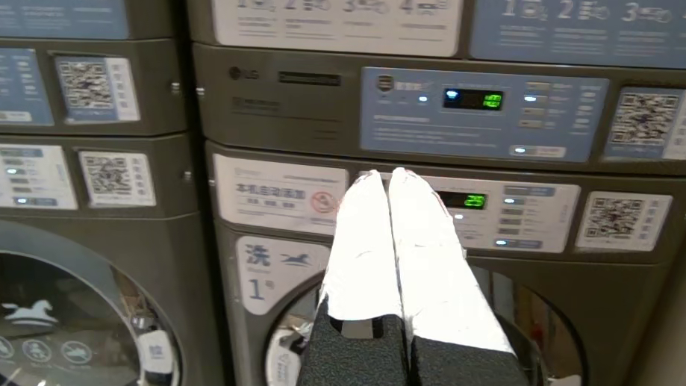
Estimate the distance from the camera to pixel column 165, row 134.
Options: 40 cm | 23 cm | 69 cm
69 cm
Distance between pixel column 633, row 264 and pixel column 165, row 134 please
Options: 137 cm | 277 cm | 559 cm | 68 cm
68 cm
How far into the scene is pixel column 584, row 97, counting from the camera?
Options: 411 cm | 56 cm | 211 cm | 109 cm
56 cm
How far is pixel column 40, row 352 from where the picture was taken?
Options: 90 cm | 49 cm
90 cm
Estimate depth: pixel column 633, row 264.
Options: 67 cm | 34 cm
67 cm
Find the distance between pixel column 311, row 197 and the camera.
Options: 46 cm | 21 cm | 67 cm | 31 cm
67 cm
How far does pixel column 3, row 92 lie from the point of view of this shot?
Options: 66 cm | 30 cm | 143 cm
66 cm
